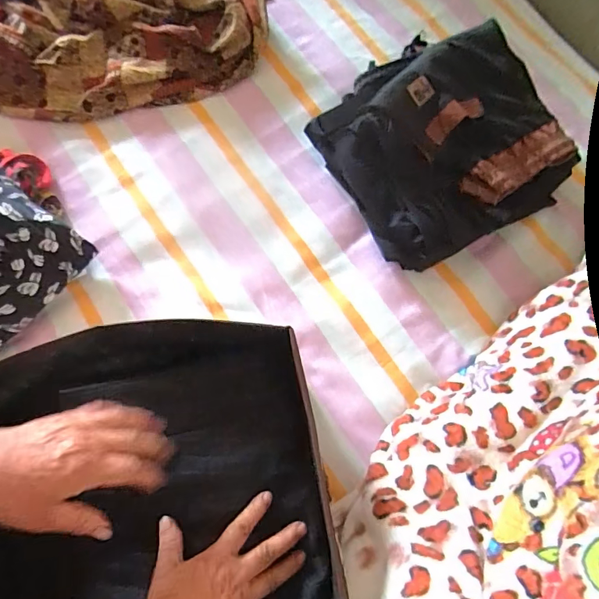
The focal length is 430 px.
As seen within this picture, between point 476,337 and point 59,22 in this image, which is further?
point 59,22

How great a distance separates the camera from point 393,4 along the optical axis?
775 mm

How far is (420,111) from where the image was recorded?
58.9cm

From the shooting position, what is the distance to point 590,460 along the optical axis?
1.246 feet

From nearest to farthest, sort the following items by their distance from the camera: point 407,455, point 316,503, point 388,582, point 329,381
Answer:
point 388,582, point 316,503, point 407,455, point 329,381

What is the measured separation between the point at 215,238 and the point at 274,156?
17.6 cm

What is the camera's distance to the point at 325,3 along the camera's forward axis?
2.546ft

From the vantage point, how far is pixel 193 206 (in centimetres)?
67.0

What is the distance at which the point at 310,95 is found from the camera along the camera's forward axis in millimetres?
721

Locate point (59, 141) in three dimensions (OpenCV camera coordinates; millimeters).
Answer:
(-394, -259, 704)

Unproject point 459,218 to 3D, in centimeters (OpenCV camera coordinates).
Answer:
(22.9, -11.5, 61.4)

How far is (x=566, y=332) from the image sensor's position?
1.705 ft

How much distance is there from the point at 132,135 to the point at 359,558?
68.3cm

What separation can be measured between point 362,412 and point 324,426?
2.20 inches

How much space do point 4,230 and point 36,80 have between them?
284 millimetres

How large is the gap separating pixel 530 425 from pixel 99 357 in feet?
1.655

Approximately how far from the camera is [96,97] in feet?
2.290

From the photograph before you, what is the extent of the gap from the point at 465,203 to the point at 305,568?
497 millimetres

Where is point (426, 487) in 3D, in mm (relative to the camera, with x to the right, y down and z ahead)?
(143, 211, 483)

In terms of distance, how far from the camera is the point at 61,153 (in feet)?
2.284

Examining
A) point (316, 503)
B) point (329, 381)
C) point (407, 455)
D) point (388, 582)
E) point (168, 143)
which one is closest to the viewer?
point (388, 582)

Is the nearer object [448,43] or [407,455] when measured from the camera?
[407,455]

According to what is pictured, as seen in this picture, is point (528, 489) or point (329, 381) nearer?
point (528, 489)
